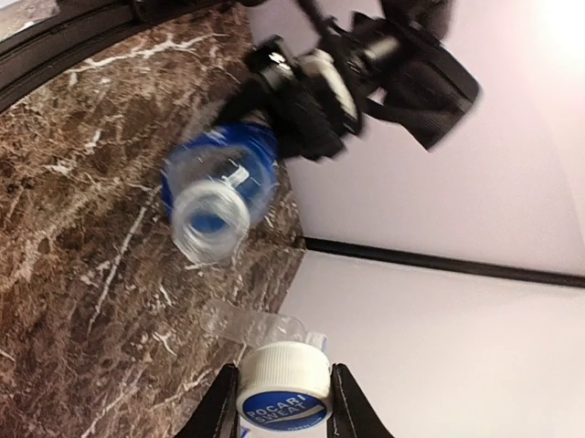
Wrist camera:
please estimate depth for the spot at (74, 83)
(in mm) Approx. 248 mm.
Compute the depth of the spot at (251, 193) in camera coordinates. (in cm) Approx. 14.2 cm.
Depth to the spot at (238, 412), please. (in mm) Approx. 81 mm.
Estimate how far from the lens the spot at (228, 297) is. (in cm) Approx. 57.5 cm.
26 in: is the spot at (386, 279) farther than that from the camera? Yes.
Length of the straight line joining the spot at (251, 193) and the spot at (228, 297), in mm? Approx. 470 mm.
